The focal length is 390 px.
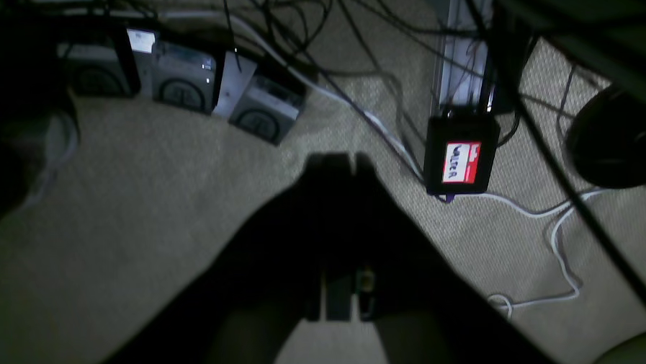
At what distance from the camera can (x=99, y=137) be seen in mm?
692

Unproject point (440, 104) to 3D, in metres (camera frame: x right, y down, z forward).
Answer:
(0.178, -0.118, 0.588)

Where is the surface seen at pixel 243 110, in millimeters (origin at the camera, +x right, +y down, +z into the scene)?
(-125, -113, 623)

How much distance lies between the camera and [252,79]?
599 mm

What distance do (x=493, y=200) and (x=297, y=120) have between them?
426 mm

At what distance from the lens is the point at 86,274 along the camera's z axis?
2.977 feet

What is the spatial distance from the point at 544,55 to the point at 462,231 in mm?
375

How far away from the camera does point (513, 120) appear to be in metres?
0.68

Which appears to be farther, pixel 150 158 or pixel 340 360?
pixel 340 360

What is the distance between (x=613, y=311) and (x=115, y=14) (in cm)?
126.6

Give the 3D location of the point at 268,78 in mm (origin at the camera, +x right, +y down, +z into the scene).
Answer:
(-82, -158, 599)

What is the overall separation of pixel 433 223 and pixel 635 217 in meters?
0.43

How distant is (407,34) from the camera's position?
0.58 meters

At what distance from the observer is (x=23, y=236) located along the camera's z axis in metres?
0.84

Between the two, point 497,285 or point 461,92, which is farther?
point 497,285

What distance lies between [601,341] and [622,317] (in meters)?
0.11

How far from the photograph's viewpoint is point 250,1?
0.56 metres

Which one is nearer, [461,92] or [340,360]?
[461,92]

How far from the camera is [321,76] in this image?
621 mm

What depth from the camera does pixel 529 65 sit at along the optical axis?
62.4cm

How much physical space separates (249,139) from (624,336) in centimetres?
113.8
